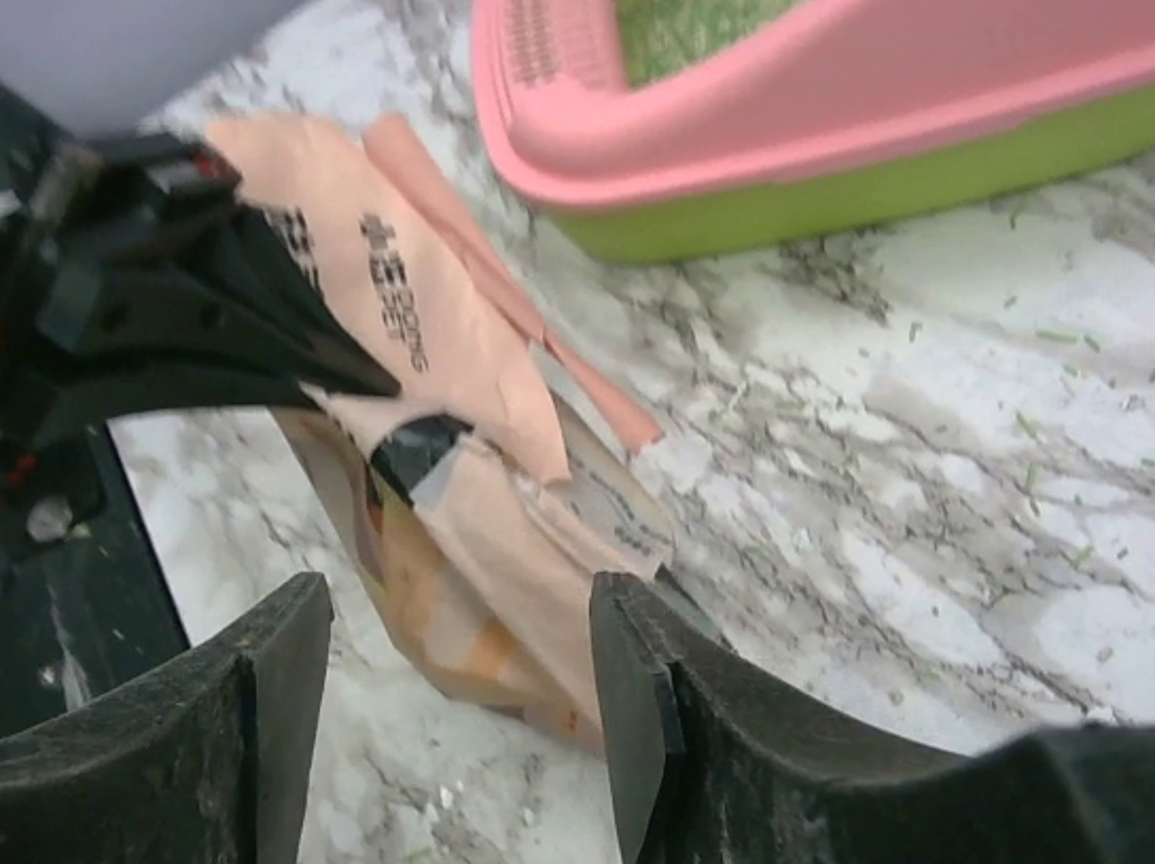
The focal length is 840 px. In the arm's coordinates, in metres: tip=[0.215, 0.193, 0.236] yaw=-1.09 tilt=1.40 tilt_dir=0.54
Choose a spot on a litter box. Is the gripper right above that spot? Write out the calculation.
Litter box: at (713, 111)
Where the gripper would land: (642, 787)
Offset right in the picture ≈ 0.070 m
Offset up in the picture ≈ 0.247 m
Picture right, in the arm's axes = (cos(yaw), sin(yaw)) = (cos(-1.09), sin(-1.09)) = (0.462, -0.887)
Picture up, in the arm's axes = (-sin(yaw), cos(yaw)) = (0.887, 0.462)
Move = offset right · picture right + offset up · picture up = 0.070 · (0.462, -0.887) + 0.247 · (0.887, 0.462) = (0.251, 0.052) m
New position = tip + move = (0.215, 0.193) + (0.251, 0.052) = (0.466, 0.245) m
Distance to move = √(0.251² + 0.052²) = 0.256 m
Lined up (within 0.02 m)? 0.256 ≥ 0.02, so no
